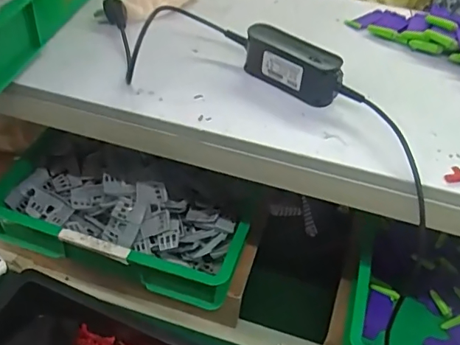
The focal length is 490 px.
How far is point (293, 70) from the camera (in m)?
0.549
